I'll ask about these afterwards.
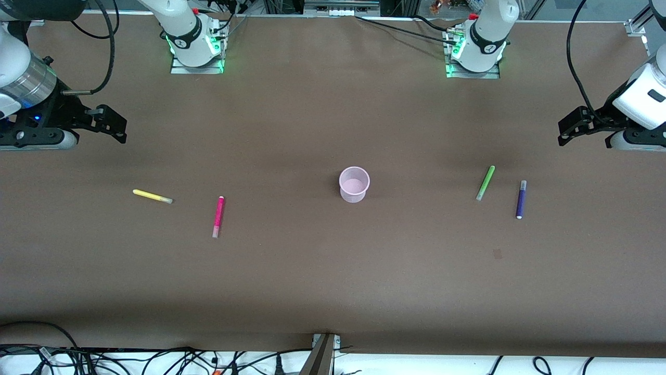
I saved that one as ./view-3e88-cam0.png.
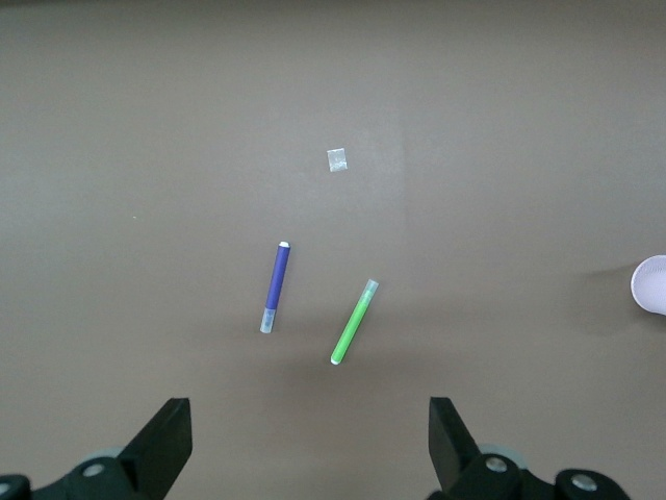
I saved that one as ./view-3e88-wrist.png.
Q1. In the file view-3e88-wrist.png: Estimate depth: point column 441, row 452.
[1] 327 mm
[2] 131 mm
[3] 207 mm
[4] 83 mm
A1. 2

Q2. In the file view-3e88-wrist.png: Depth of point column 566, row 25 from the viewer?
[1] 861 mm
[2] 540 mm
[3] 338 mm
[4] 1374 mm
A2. 2

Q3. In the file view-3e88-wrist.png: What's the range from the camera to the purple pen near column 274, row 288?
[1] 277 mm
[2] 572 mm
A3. 2

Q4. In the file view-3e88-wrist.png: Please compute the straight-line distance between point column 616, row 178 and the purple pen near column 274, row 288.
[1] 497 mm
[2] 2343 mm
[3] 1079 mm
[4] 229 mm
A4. 1

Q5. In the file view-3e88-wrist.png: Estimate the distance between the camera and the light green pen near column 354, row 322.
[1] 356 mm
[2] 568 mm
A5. 2

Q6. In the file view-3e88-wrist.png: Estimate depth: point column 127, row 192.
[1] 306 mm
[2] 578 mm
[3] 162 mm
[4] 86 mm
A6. 2

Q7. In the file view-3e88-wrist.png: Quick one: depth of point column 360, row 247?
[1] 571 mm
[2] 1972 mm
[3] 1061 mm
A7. 1

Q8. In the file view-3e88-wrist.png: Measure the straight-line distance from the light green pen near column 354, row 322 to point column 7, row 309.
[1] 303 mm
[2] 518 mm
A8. 2

